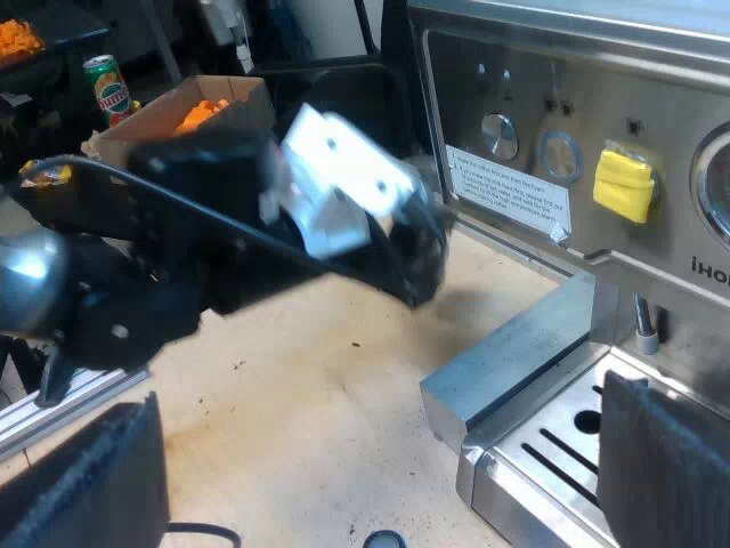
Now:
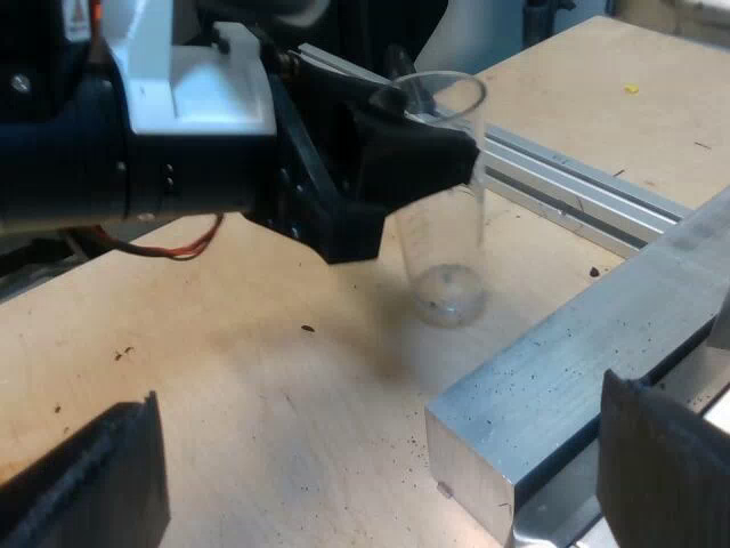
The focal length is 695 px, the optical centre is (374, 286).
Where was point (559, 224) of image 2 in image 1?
[528, 267]
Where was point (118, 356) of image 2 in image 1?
[235, 367]
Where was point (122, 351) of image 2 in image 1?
[238, 363]
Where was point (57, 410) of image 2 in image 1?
[200, 402]
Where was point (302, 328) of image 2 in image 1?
[352, 345]
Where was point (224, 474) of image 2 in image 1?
[305, 434]
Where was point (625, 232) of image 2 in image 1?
[566, 271]
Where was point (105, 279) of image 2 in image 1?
[223, 319]
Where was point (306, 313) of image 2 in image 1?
[354, 335]
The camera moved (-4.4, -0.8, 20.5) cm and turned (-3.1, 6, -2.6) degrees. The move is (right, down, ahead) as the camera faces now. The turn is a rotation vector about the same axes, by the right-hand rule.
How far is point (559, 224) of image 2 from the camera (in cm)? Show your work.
In image 1: (528, 267)
Lens distortion: small
With the camera's turn undone = (528, 267) rotated by (3.1, -6, 2.6) degrees = (455, 235)
Shift in x = 455 − 559 = -104 px
Pixels from centre = 455 − 374 = 81 px
Depth = (focal length × move right − pixels from centre × move ahead) / shift = (695 × (-4.4) − 81 × 20.5) / (-104) = (-3058 − 1660.5) / (-104) = -4718.5 / (-104) = 45.4 cm
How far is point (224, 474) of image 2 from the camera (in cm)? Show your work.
In image 1: (305, 434)
Lens distortion: small
With the camera's turn undone = (305, 434) rotated by (3.1, -6, 2.6) degrees = (226, 392)
Shift in y = 392 − 474 = -82 px
Pixels from centre = 392 − 286 = 106 px
Depth = (focal length × move down − pixels from centre × move ahead) / shift = (695 × (-0.8) − 106 × 20.5) / (-82) = (-556 − 2173) / (-82) = -2729 / (-82) = 33.3 cm
